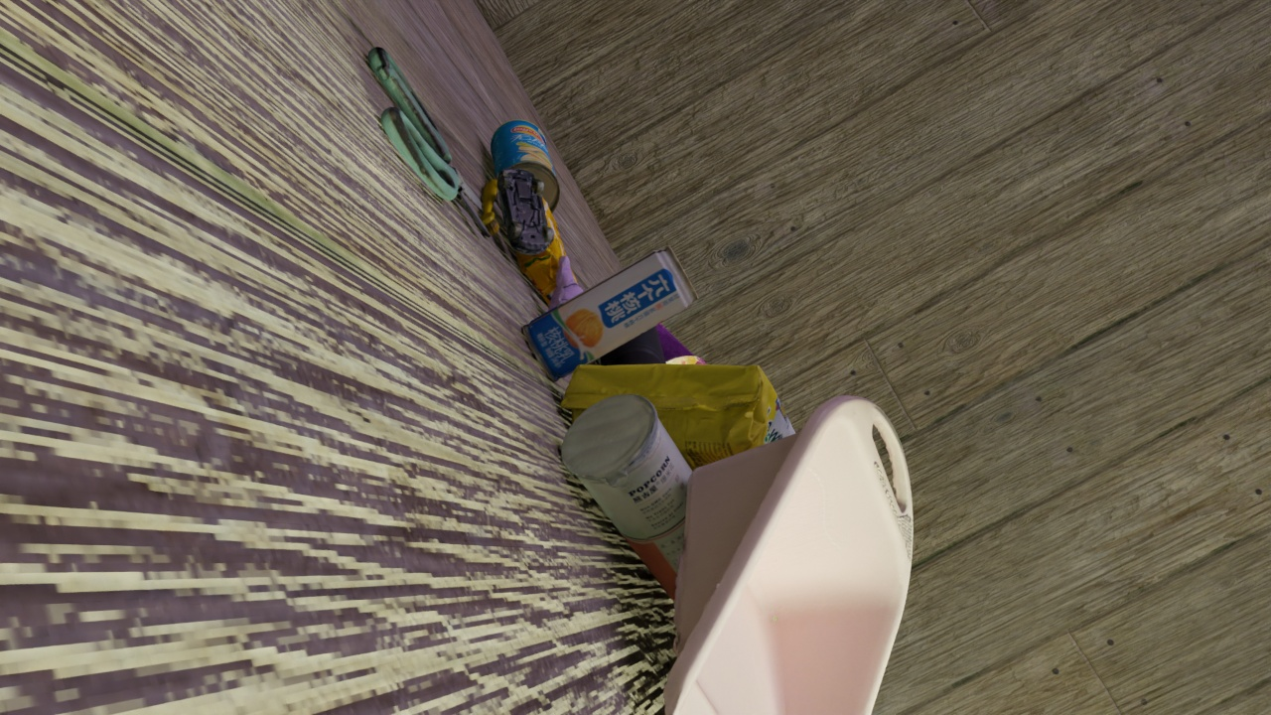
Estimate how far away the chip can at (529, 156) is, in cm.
106.7
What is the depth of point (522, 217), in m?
0.836
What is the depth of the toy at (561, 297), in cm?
88.6
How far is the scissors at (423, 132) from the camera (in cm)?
71.6
